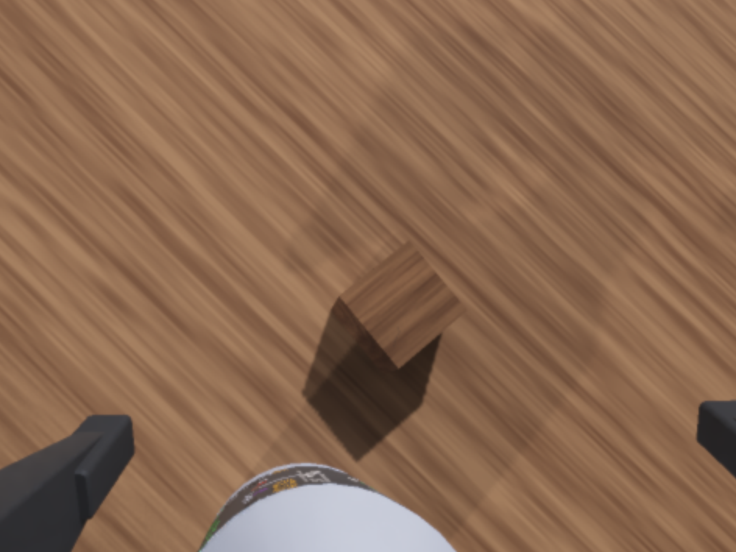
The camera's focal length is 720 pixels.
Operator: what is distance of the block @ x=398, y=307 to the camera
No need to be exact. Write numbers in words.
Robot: Nineteen centimetres.
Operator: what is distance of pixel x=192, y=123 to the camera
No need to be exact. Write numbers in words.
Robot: Twenty-one centimetres.
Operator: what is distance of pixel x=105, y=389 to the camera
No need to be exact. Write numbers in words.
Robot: Twenty centimetres.
